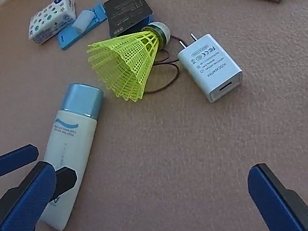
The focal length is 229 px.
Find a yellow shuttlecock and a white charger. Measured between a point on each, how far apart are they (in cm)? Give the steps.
Yellow shuttlecock: pixel (127, 63), depth ~ 17.7 cm
White charger: pixel (211, 67), depth ~ 17.1 cm
Difference across the image ~ 6.4 cm
Depth difference = 17.7 - 17.1 = 0.6 cm
Straight-line distance = sqrt(difference across the image**2 + depth difference**2) = sqrt(6.4**2 + 0.6**2) = 6.4 cm
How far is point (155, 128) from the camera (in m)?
0.19
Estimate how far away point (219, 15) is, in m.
0.21
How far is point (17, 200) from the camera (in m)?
0.07
